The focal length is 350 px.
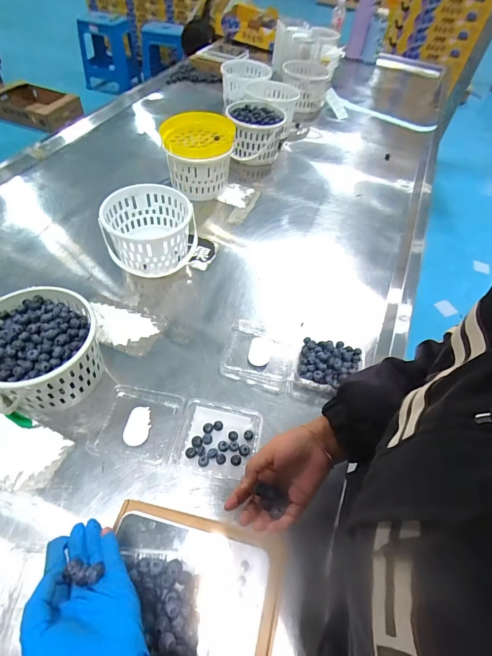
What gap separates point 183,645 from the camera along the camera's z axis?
33.2 cm

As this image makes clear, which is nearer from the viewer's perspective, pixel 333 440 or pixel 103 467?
pixel 333 440

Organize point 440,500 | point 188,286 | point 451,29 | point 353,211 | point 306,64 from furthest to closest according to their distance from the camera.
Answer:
point 451,29 > point 306,64 > point 353,211 > point 188,286 > point 440,500

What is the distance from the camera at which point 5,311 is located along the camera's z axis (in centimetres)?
55.7

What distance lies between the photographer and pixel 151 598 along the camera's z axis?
35.2 centimetres

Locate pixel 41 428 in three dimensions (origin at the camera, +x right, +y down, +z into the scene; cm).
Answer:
(-32.5, 15.9, 55.8)

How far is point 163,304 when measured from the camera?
796mm

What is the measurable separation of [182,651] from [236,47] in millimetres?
1518

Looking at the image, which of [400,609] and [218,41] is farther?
[218,41]

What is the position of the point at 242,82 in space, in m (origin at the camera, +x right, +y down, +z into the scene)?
(-0.013, -0.845, 1.214)

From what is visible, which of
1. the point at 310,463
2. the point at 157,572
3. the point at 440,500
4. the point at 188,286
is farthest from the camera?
the point at 188,286

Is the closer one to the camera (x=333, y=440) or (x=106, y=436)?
(x=333, y=440)

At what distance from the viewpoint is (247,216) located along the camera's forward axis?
0.92m

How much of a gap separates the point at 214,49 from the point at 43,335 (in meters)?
1.13

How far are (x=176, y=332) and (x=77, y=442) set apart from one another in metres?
0.25

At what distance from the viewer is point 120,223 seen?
2.623 ft

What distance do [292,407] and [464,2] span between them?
2.61 m

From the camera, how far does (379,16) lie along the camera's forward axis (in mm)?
1868

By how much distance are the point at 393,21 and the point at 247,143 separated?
1796mm

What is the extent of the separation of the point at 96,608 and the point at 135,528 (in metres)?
0.13

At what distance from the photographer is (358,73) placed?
1708 millimetres

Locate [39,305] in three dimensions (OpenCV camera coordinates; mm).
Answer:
(-331, -35, 566)

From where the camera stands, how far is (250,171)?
43.12 inches
